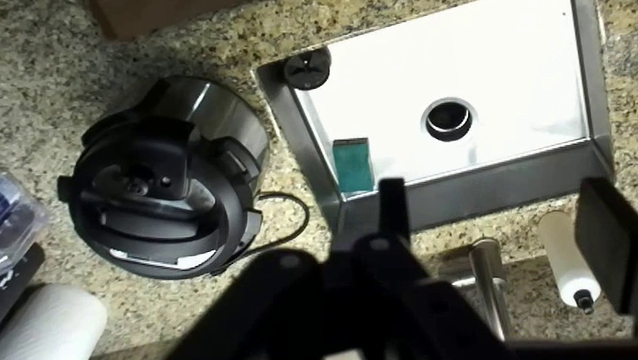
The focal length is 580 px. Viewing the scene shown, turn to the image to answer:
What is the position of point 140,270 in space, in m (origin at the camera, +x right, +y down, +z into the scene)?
(-0.236, 0.120, 0.820)

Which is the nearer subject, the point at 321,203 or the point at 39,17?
the point at 39,17

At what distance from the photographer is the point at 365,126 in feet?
3.704

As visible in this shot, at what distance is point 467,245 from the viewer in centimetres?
105.6

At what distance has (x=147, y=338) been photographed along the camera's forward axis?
1.277 m

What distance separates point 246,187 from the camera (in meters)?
0.805

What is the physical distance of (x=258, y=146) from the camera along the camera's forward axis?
0.896 m

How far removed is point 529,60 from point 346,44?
0.332 m

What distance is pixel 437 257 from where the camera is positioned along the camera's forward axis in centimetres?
107.6

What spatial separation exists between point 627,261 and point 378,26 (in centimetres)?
75.0

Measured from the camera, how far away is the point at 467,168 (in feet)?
3.783

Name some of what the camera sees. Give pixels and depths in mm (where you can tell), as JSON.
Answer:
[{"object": "black pressure cooker", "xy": [159, 191], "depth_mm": 739}, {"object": "soap bottle", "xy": [571, 263]}, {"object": "faucet", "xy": [489, 279], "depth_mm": 735}, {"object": "sink", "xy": [501, 73], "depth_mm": 1032}]

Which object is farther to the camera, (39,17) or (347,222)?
(347,222)

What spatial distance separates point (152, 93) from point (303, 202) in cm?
33.9

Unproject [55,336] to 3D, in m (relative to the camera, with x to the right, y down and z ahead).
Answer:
(-0.473, 0.284, 1.142)

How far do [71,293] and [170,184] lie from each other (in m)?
0.593

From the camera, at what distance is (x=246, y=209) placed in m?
0.803
